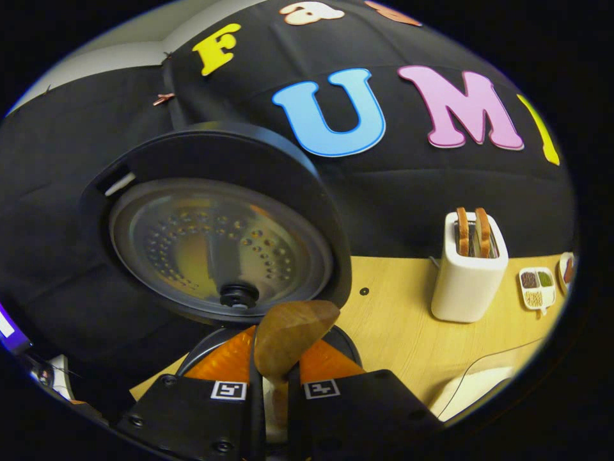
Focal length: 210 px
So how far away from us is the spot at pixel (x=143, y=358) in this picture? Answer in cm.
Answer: It's 51.0 centimetres away.
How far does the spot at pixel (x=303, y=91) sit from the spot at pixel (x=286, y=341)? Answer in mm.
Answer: About 651 millimetres apart.
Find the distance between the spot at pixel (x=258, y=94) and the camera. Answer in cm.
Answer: I'd say 49.5 centimetres.
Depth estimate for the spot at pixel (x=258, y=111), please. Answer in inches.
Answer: Somewhere near 20.8 inches.
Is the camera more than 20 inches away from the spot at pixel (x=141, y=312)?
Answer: Yes.
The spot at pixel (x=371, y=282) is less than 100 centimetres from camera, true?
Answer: Yes.
